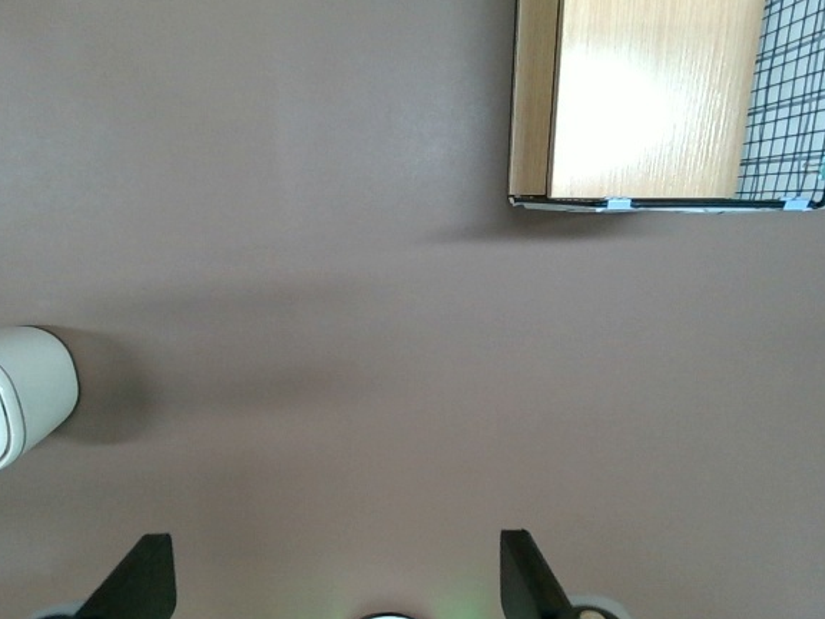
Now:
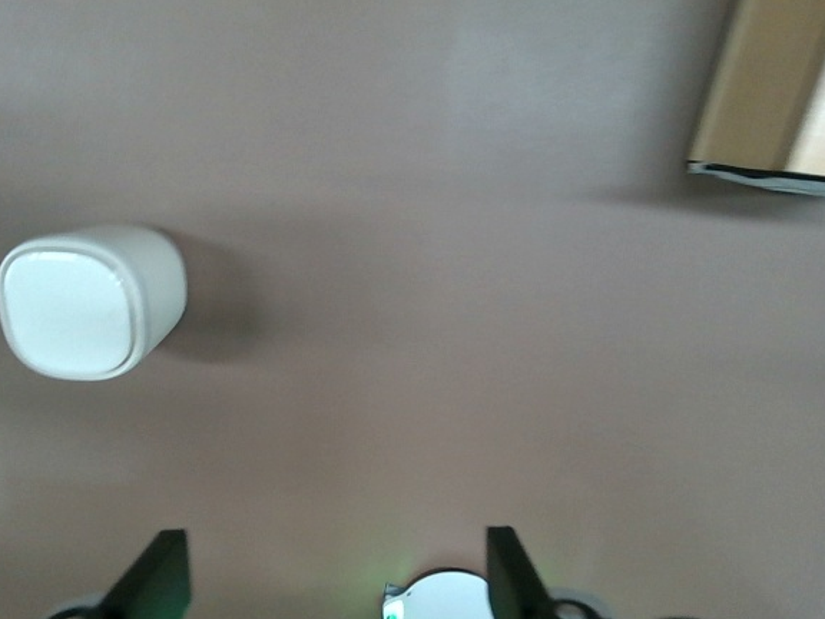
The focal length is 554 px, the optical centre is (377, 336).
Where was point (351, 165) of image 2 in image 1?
[207, 244]
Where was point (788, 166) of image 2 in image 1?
[554, 195]
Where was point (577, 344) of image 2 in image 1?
[449, 376]
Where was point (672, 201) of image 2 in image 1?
[503, 233]
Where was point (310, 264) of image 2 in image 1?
[187, 338]
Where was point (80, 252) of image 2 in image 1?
out of view
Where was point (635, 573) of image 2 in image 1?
hidden
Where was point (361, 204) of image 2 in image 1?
[223, 277]
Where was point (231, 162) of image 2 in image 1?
[99, 257]
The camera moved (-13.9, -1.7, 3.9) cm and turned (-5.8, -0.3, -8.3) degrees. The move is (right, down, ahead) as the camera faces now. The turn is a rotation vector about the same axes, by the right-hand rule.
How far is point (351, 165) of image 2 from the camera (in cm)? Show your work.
Same point in image 1: (207, 244)
Lens distortion: small
With the camera's turn undone = (207, 244) rotated by (5.8, 0.3, 8.3) degrees = (226, 161)
Parallax in x = 226 − 351 = -125 px
Pixels from centre = 226 − 377 = -151 px
Depth = (focal length × move right − pixels from centre × move ahead) ÷ parallax = (554 × (-13.9) − (-151) × 3.9) ÷ (-125) = (-7700.6 − (-588.9)) ÷ (-125) = -7111.7 ÷ (-125) = 56.9 cm
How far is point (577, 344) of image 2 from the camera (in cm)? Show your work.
Same point in image 1: (449, 376)
Lens distortion: small
With the camera's turn undone = (449, 376) rotated by (5.8, 0.3, 8.3) degrees = (449, 330)
Parallax in x = 449 − 577 = -128 px
Pixels from centre = 449 − 377 = 72 px
Depth = (focal length × move right − pixels from centre × move ahead) ÷ parallax = (554 × (-13.9) − 72 × 3.9) ÷ (-128) = (-7700.6 − 280.8) ÷ (-128) = -7981.4 ÷ (-128) = 62.4 cm
